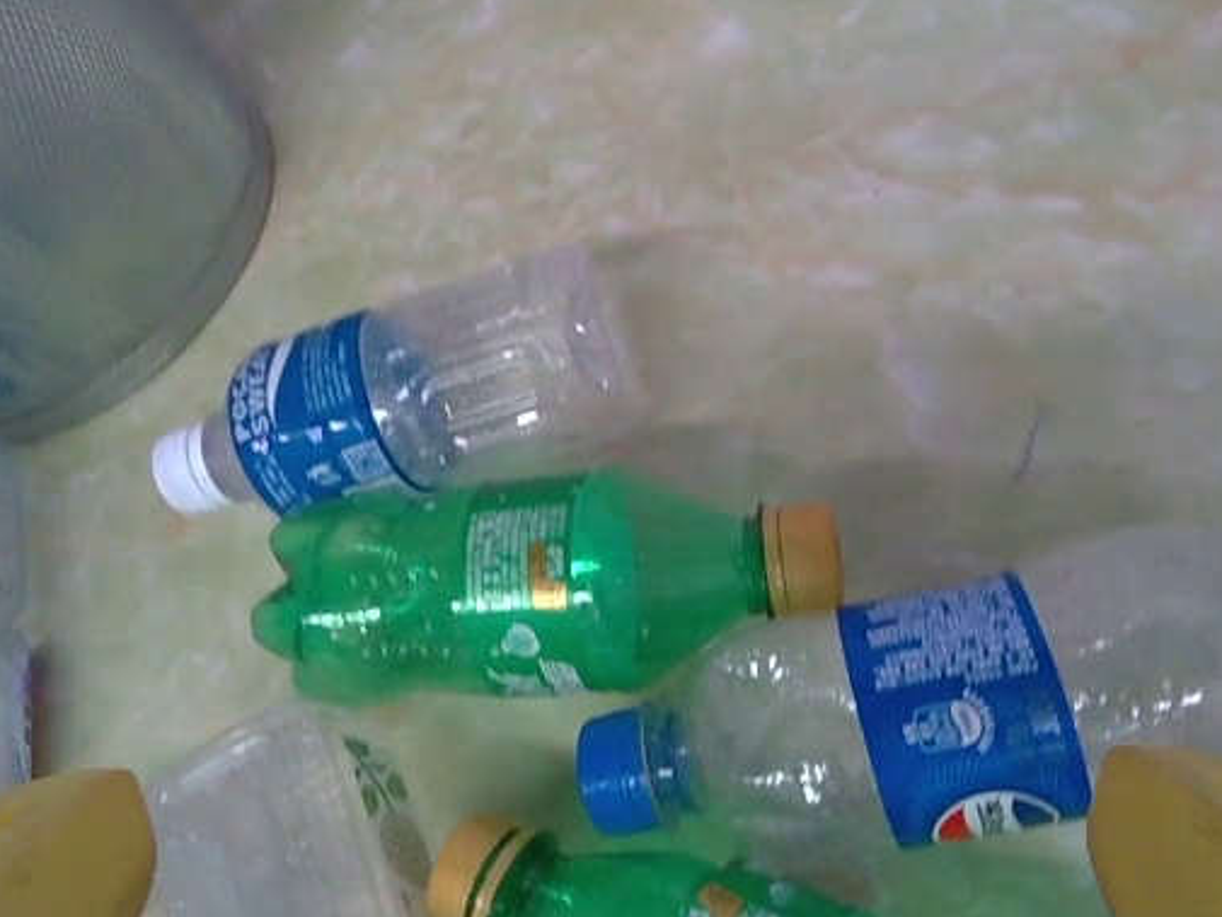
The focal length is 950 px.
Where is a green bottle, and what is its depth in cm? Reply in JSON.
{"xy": [589, 579], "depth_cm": 23.3}
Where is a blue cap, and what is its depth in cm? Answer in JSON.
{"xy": [611, 756], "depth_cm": 23.1}
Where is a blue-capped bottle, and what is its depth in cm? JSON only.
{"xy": [940, 714], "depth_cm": 19.5}
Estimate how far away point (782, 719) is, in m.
0.208
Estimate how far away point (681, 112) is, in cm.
37.0
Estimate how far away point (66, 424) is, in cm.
39.7
